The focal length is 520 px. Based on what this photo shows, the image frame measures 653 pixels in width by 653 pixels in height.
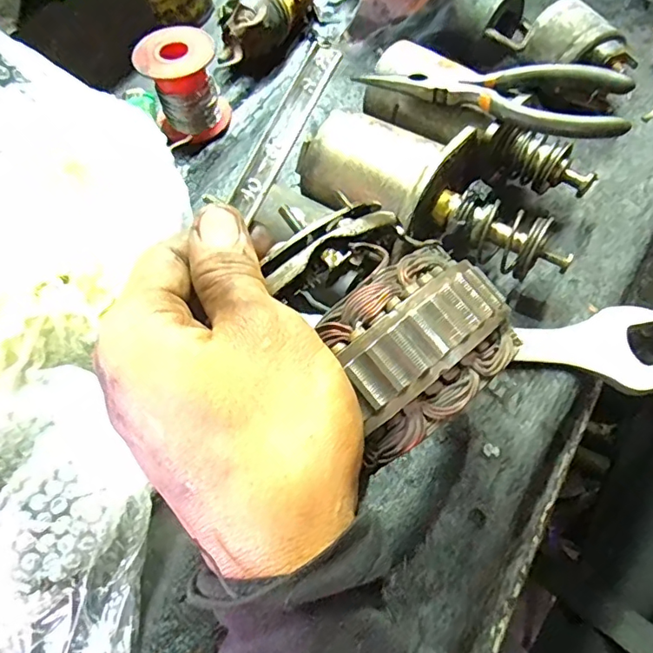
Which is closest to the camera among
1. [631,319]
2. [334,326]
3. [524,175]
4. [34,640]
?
[334,326]

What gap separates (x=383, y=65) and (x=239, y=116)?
4.54 inches

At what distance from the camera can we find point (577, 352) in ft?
0.90

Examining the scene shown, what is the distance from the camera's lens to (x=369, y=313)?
0.18 m

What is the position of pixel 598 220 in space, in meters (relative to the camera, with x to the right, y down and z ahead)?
(0.169, -0.066, 0.324)

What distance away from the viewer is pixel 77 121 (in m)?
0.27

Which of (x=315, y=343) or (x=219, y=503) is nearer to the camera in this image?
(x=219, y=503)

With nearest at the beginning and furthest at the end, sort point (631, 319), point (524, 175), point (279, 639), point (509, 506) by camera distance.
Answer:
point (279, 639), point (509, 506), point (631, 319), point (524, 175)

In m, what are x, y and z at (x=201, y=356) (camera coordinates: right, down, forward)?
(-0.035, 0.008, 0.146)

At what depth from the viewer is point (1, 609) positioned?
0.21 metres

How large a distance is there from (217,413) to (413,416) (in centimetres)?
6.8

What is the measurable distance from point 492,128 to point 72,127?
224 mm

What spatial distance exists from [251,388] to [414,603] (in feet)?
0.49

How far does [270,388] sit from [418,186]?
16.8cm

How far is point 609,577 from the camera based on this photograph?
0.48 metres

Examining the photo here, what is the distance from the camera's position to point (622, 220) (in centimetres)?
32.2

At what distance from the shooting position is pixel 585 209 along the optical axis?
33.0 centimetres

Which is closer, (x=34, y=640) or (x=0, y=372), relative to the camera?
(x=34, y=640)

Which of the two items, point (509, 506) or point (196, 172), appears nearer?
point (509, 506)

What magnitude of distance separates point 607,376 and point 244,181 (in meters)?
0.20

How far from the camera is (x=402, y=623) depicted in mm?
227

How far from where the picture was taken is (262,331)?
0.15 metres

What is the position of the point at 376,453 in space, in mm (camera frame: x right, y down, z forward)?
(17, 44, 180)
